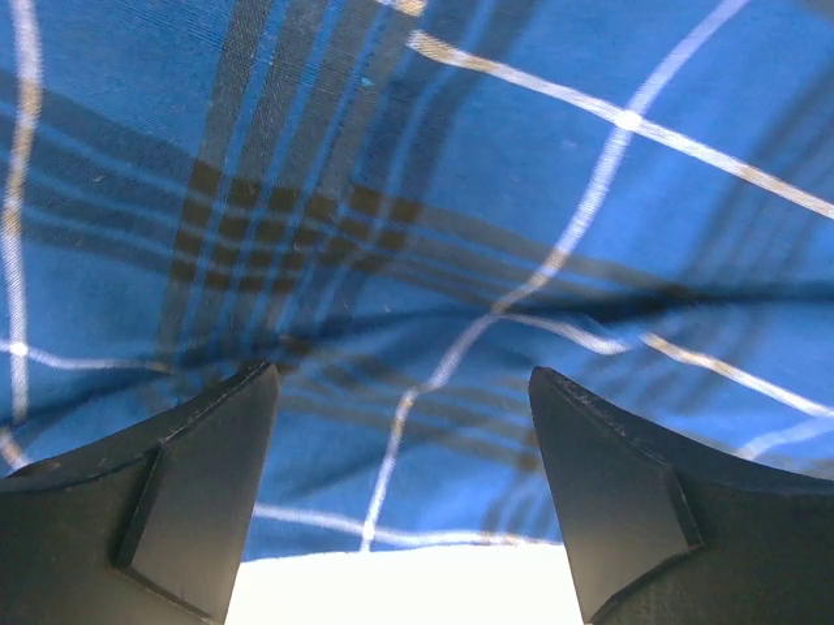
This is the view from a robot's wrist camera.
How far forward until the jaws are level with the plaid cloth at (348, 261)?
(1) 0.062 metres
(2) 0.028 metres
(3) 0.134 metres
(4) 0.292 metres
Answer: (2)
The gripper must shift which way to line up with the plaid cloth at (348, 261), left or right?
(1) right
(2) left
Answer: (2)
